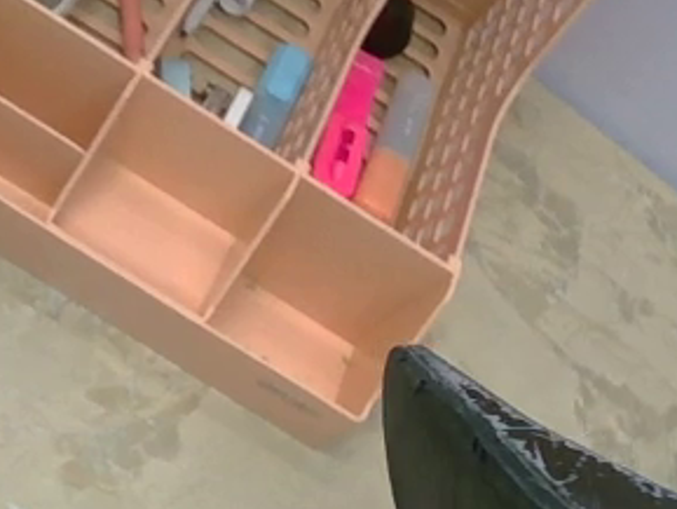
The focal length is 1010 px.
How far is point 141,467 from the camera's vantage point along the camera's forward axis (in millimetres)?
432

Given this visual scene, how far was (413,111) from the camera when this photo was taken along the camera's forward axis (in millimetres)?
592

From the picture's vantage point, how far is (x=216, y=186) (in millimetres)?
450

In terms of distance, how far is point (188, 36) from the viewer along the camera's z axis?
21.53 inches

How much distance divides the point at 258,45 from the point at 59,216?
184 mm

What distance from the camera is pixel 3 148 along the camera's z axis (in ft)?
1.407

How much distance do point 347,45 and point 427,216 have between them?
0.309 feet

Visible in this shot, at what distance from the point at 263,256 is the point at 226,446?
0.294 ft

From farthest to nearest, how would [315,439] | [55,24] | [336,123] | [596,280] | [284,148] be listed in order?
[596,280]
[336,123]
[284,148]
[315,439]
[55,24]

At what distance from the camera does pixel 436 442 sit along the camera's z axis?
0.401ft

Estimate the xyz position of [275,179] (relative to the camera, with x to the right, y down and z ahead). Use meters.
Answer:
(-0.029, -0.033, 0.434)

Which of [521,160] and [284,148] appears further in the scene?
[521,160]

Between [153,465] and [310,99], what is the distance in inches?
7.91

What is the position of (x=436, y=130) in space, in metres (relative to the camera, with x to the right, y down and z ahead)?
(0.053, -0.071, 0.586)

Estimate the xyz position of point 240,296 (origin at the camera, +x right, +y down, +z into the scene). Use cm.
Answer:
(-5.0, 2.0, 49.3)

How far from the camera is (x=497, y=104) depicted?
0.515 m

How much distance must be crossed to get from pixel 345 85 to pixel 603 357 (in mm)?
212

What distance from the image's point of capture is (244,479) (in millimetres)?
454

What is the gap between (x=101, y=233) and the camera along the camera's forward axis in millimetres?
446

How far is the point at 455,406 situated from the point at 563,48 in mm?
581

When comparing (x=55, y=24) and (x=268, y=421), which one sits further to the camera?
(x=268, y=421)

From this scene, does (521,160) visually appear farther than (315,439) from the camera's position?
Yes

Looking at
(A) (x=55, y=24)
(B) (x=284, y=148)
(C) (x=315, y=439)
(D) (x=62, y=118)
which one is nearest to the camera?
(A) (x=55, y=24)
